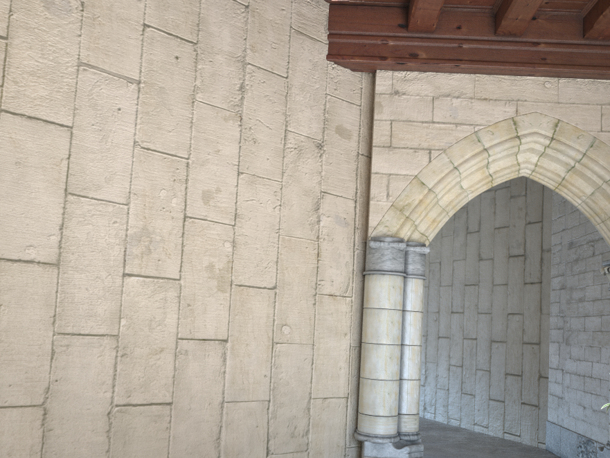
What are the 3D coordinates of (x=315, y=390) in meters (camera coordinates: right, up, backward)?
(0.07, -1.05, -3.92)

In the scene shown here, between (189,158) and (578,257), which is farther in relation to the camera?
(578,257)

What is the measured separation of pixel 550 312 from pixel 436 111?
3264 millimetres

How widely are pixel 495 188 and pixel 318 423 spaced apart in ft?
15.0

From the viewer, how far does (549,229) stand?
666 cm

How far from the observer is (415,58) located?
4.20 m

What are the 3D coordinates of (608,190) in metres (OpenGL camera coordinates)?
(2.08, 0.26, -4.21)

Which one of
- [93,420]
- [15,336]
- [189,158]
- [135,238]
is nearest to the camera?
[15,336]

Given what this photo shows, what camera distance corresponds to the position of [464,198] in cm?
436

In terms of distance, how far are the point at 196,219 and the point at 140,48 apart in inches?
37.7

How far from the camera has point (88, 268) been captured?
306cm

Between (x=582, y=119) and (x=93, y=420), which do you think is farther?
(x=582, y=119)

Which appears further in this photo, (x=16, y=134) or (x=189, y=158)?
(x=189, y=158)

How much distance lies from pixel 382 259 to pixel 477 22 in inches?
67.8

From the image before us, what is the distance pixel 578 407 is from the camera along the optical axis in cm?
557

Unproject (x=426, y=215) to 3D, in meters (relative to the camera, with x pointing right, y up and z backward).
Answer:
(0.84, 0.09, -4.26)

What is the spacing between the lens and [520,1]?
3770 millimetres

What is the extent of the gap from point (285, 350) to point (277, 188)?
39.7 inches

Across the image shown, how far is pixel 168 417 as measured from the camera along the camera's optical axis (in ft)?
10.7

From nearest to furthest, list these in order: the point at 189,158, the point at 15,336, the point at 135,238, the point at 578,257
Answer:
the point at 15,336 < the point at 135,238 < the point at 189,158 < the point at 578,257

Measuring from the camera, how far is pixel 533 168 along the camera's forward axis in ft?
14.2

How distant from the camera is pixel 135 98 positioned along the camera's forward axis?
3.31 metres

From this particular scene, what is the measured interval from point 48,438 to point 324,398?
1.74 metres
